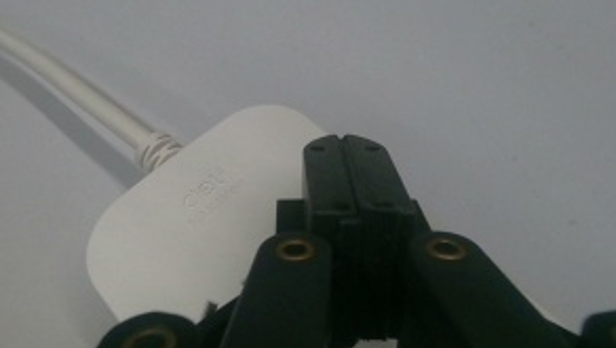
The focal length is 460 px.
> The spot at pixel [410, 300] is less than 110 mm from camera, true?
yes
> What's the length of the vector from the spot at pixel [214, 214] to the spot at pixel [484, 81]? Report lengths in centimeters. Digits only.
11.6
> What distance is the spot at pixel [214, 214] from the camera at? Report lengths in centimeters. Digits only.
11.1
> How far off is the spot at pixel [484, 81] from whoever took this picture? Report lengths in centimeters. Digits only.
17.1
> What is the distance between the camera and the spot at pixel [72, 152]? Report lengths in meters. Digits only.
0.155
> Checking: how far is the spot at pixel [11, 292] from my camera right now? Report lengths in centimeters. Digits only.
13.3
